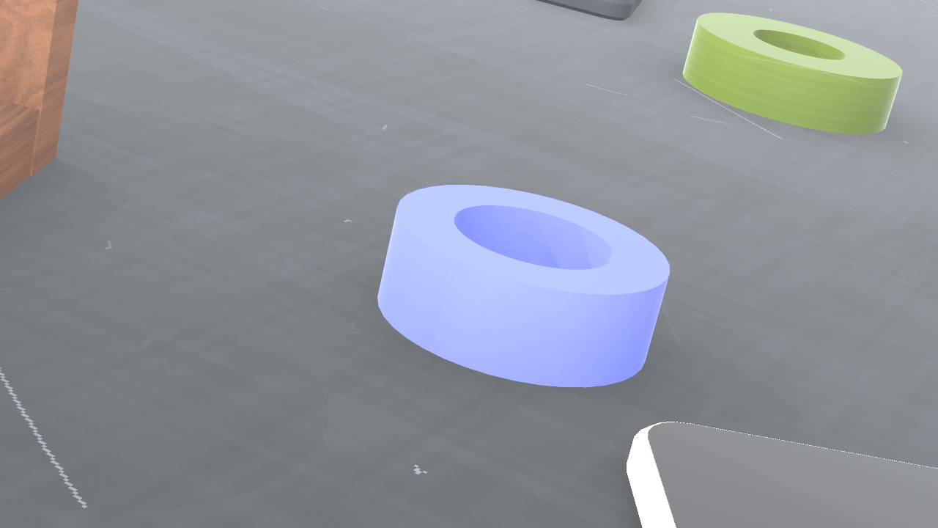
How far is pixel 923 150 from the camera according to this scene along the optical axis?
0.57 metres

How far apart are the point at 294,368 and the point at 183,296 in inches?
1.24

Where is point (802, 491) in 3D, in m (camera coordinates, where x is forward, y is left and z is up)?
(0.285, -0.054, -0.037)

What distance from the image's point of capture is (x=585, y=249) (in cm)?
35.3

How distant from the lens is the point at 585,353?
1.060 feet

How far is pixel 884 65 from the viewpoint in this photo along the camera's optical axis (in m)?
0.58

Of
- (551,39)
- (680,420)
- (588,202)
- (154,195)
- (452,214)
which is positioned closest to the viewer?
(680,420)

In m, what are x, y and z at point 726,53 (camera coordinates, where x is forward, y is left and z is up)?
(0.564, -0.083, 0.068)

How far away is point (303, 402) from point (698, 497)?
0.223 ft

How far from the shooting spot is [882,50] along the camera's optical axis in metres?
0.72

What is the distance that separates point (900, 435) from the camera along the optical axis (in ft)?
1.11

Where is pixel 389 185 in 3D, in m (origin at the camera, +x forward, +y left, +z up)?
(0.413, 0.019, 0.019)

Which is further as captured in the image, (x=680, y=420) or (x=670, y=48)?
(x=670, y=48)

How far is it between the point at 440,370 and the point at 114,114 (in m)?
0.14

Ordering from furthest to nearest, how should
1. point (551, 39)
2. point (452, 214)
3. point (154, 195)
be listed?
1. point (551, 39)
2. point (154, 195)
3. point (452, 214)

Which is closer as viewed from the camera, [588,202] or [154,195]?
[154,195]

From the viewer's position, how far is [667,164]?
48.3 cm

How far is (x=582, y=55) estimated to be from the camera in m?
0.59

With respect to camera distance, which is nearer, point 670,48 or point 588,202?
point 588,202

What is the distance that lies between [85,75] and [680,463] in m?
0.22

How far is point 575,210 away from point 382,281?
46 millimetres

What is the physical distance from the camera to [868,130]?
1.869 feet

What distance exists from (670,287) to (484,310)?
82 millimetres
